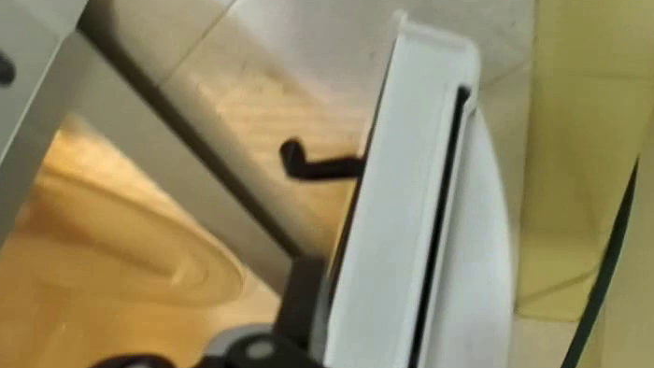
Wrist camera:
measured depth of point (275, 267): 47.5 cm.
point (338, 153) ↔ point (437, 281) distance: 18.5 cm.
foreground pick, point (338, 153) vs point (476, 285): Point (476, 285).
